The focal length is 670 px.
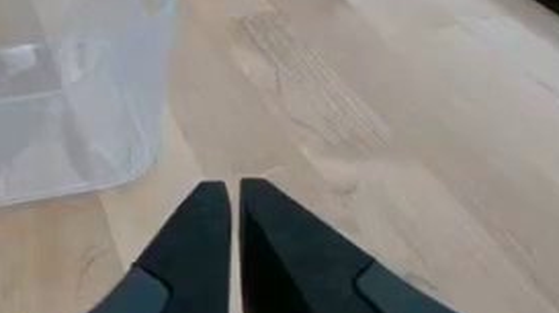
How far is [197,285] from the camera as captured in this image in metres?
0.071

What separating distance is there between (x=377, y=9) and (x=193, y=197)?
1.121ft

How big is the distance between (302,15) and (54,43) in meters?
0.148

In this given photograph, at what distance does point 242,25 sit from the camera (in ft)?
1.283

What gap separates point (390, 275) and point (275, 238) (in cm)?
1.5

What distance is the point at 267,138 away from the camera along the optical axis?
31.5 cm

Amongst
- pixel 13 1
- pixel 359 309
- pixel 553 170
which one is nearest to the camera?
pixel 359 309

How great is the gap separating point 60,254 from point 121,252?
2.3 centimetres

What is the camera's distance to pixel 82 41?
1.189 ft

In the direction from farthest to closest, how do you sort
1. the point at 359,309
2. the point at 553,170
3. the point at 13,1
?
the point at 13,1 → the point at 553,170 → the point at 359,309

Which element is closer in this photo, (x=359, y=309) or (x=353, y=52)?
(x=359, y=309)

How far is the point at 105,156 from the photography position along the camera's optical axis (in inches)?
10.60

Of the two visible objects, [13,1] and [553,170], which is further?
[13,1]

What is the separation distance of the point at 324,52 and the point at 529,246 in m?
0.150

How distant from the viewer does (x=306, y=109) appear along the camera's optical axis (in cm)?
33.4

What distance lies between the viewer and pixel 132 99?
0.253 m

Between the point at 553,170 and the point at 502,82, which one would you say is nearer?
the point at 553,170

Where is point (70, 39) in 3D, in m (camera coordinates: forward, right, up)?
(0.363, -0.118, 0.066)

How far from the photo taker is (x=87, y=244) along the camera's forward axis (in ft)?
0.831

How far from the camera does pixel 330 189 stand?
29.2 cm

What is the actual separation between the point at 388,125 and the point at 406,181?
0.124ft

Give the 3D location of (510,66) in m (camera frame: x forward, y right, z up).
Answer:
(0.381, 0.122, 0.049)

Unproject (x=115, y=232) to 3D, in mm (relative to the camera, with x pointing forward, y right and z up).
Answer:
(260, -65, -30)
